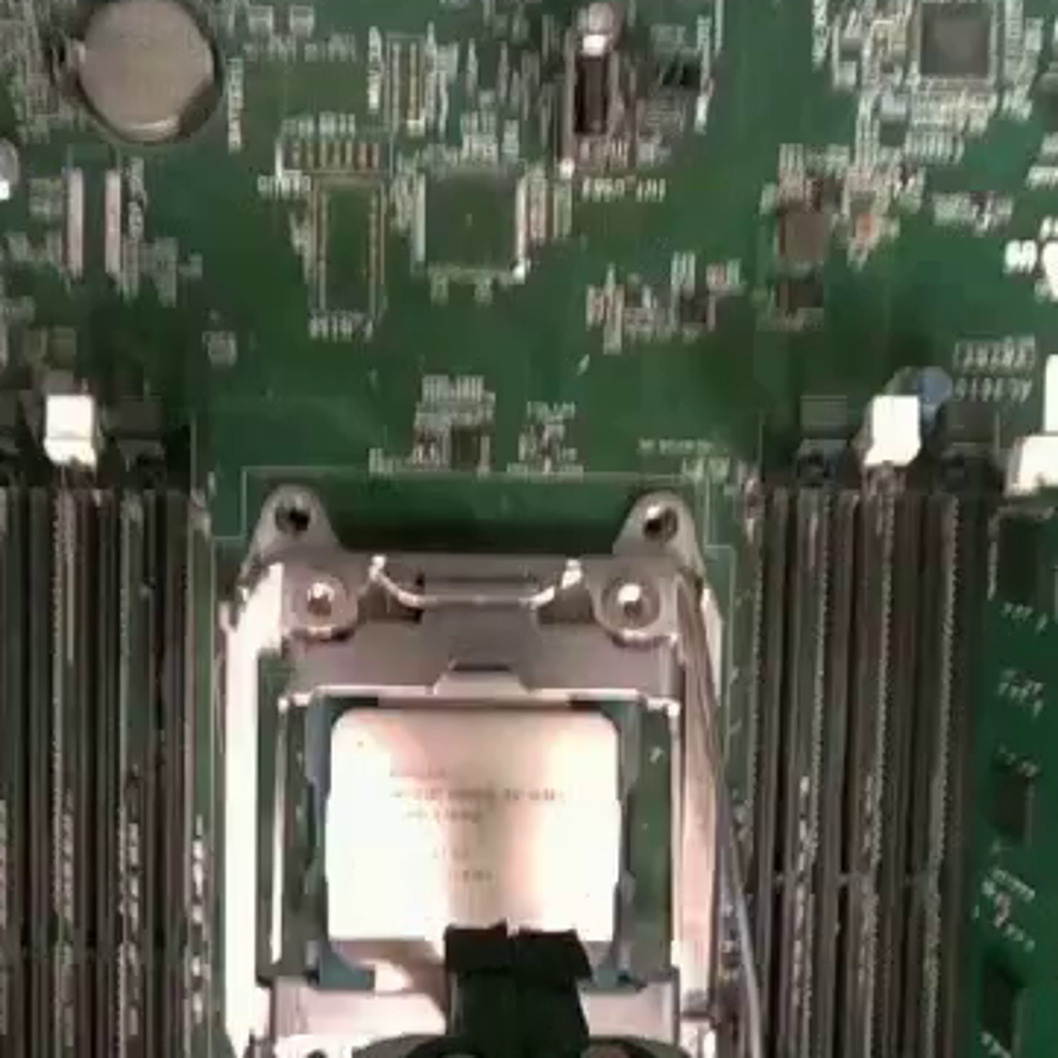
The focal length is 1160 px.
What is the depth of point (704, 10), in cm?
19.8
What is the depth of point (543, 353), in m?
0.199
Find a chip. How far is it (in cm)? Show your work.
Position in the image: (953, 33)
Endpoints: (918, 41), (992, 41)
Size in the image = 992 - 918 = 74 px
True size ~ 1.3 cm
Distance = focal length * true size / size in the image = 1160 * 1.3 / 74 = 20.4 cm
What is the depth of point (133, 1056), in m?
0.204
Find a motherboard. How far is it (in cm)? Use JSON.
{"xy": [666, 438], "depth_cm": 20.0}
